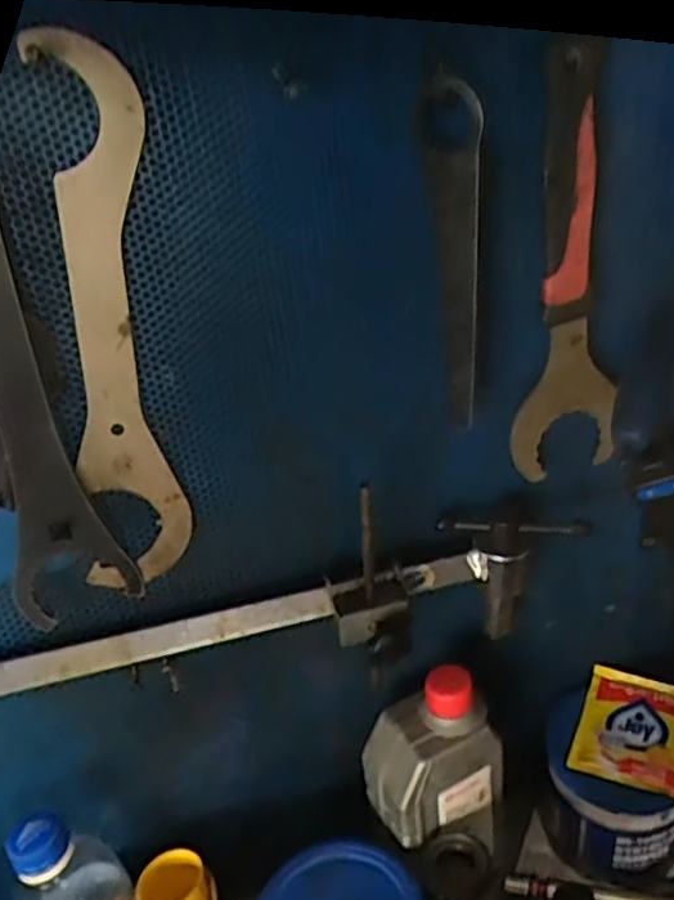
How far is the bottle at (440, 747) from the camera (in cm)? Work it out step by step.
Opposite edges: (432, 669), (432, 836)
Physical size across the view ≈ 11.0 cm
Apparent size = 836 − 669 = 167 px
Focal length ≈ 800 px
Distance from the camera = focal length × physical size ÷ apparent size = 800 × 11.0 ÷ 167 = 52.7 cm
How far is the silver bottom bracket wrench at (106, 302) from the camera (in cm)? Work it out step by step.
Opposite edges: (74, 33), (152, 581)
Physical size across the view ≈ 27.7 cm
Apparent size = √((152 − 74)² + (581 − 33)²) = 554 px
Distance from the camera = focal length × physical size ÷ apparent size = 800 × 27.7 ÷ 554 = 40.0 cm
